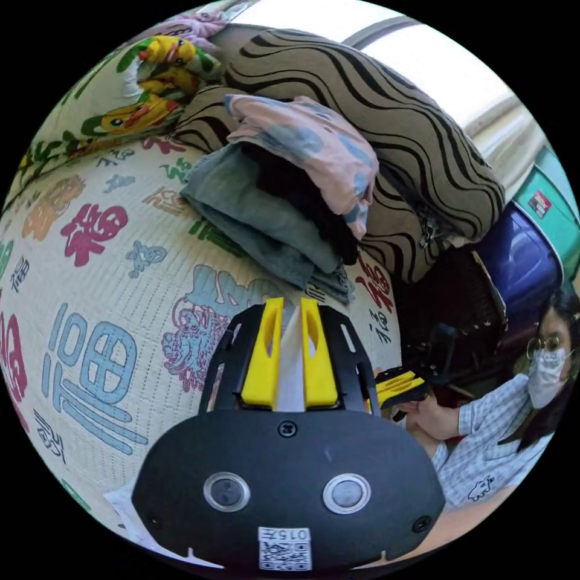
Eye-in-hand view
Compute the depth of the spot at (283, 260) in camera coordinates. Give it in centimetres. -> 27.3
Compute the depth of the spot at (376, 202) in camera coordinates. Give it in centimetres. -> 47.7
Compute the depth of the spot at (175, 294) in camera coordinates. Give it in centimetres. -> 19.5
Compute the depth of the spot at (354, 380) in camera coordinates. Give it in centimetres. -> 6.6
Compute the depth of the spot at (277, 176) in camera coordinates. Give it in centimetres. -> 23.5
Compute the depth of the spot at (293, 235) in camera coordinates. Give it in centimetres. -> 27.4
